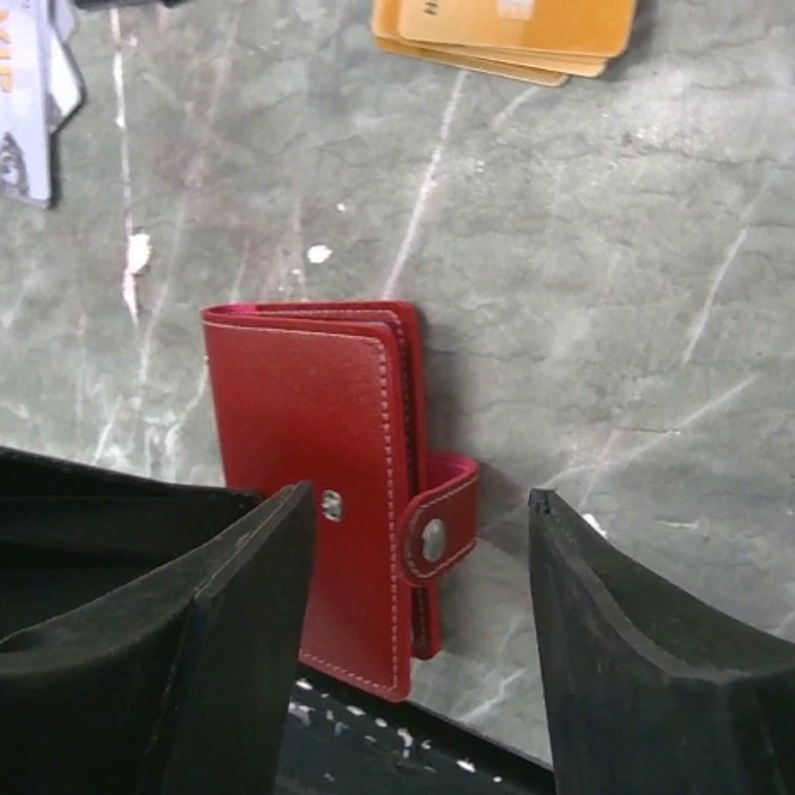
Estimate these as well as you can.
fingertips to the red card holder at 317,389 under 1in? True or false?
false
